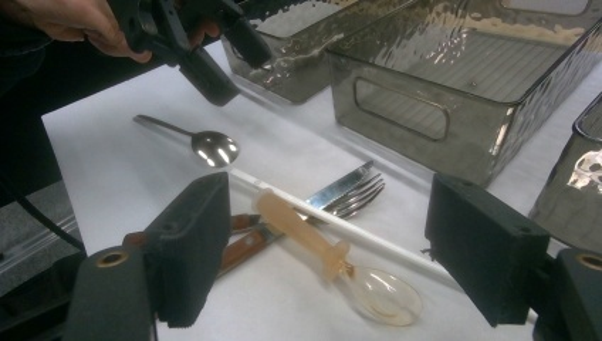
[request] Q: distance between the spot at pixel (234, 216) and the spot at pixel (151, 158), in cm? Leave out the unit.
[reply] 14.5
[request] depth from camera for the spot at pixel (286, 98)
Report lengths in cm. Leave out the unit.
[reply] 35.5
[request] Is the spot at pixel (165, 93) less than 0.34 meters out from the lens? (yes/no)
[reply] no
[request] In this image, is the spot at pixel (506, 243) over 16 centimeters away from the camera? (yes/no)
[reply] no
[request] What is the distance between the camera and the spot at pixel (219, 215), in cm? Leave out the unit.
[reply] 8.9
